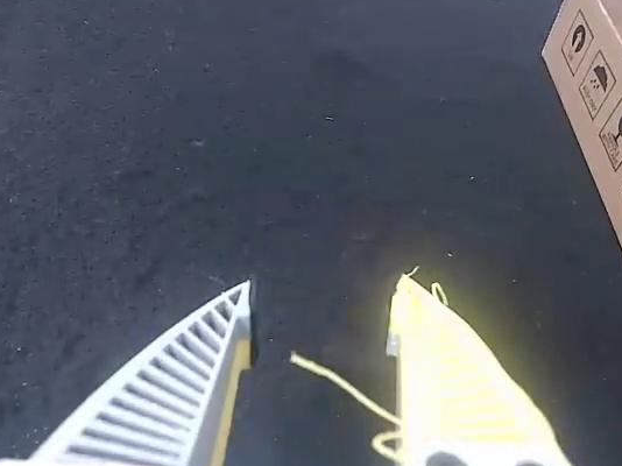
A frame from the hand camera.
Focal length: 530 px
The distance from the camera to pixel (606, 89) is 24.7 centimeters.
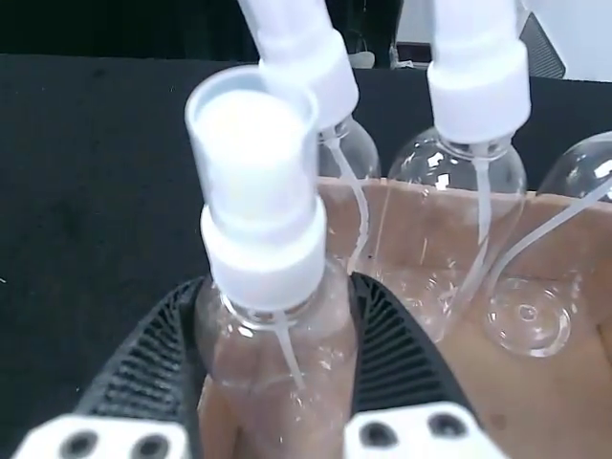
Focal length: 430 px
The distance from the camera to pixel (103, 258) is 21.3 centimeters.
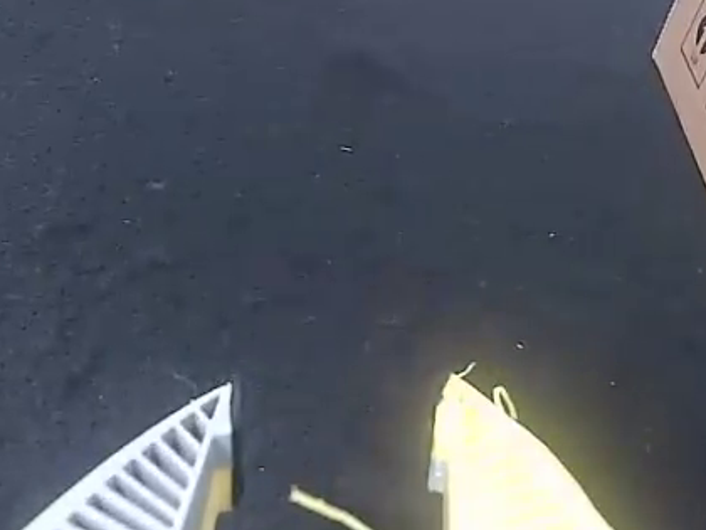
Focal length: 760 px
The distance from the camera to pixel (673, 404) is 22.2 centimeters.
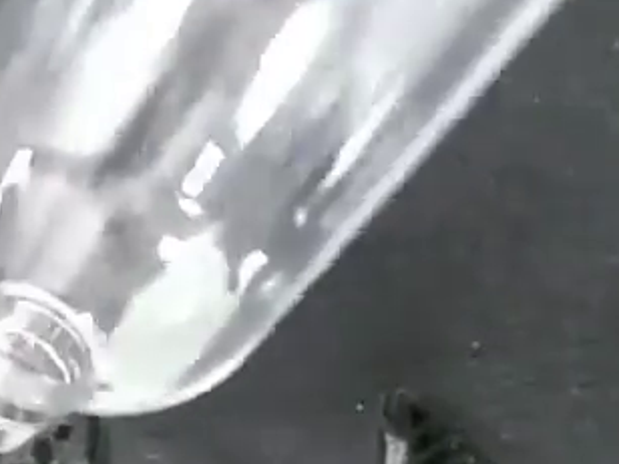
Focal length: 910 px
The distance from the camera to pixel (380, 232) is 12.0 centimeters.
